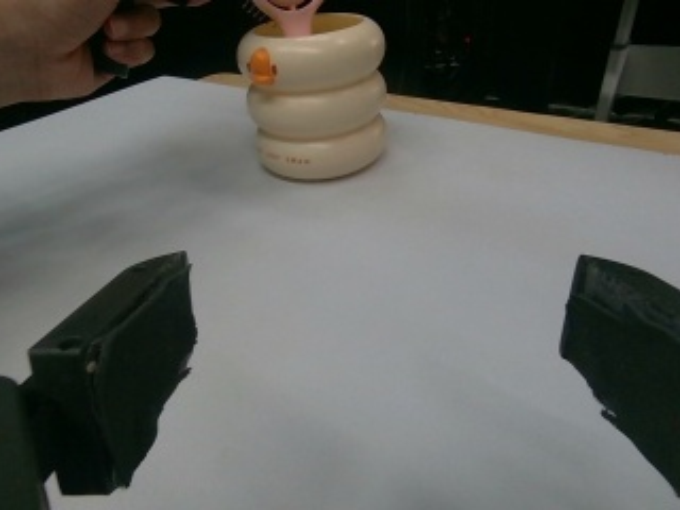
The vector from the spot at pixel (372,464) to the holder at (315,96) has a length of 0.227 metres.
The vector from the spot at pixel (445,241) to the spot at pixel (234,103) has a length of 0.342 metres.
The vector from the spot at pixel (583,400) to the spot at pixel (434,428) has a length of 0.058 metres.
The vector from the spot at pixel (568,77) to the spot at pixel (570,438) has a length of 1.791 metres.
Seen from the camera, the spot at pixel (434,428) lies at a depth of 0.172 metres.
